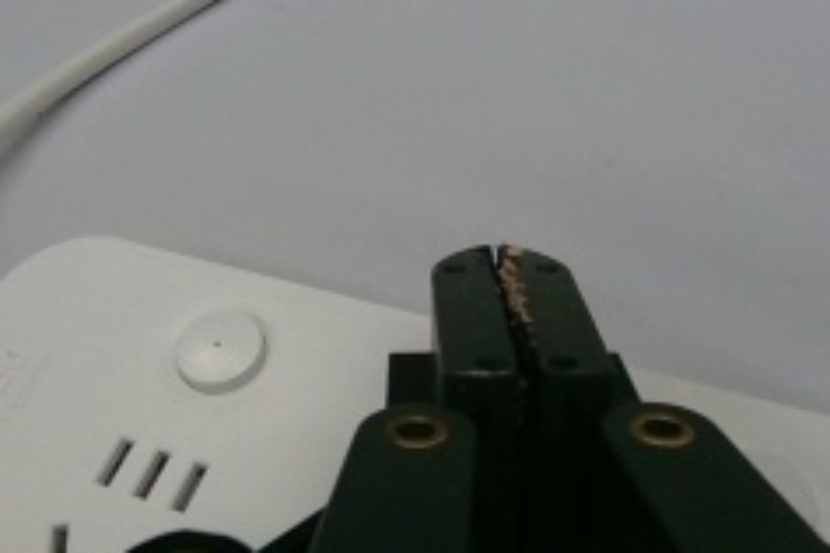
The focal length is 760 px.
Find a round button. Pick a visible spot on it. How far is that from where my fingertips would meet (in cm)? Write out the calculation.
Where the fingertips would meet: at (493, 338), depth ≈ 11.2 cm
Round button: at (225, 344), depth ≈ 12.4 cm
Forward = object depth − fingertip depth = 12.4 − 11.2 = 1.2 cm
Right of the fingertips ≈ -4.3 cm
Down from the fingertips ≈ 0.2 cm
Straight-line distance = √(forward² + right² + down²) = √(1.2² + (-4.3)² + 0.2²) = 4.5 cm
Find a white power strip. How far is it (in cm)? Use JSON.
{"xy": [138, 407], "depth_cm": 11.9}
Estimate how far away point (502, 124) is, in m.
0.204
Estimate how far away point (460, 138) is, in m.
0.202
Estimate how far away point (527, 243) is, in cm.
17.8
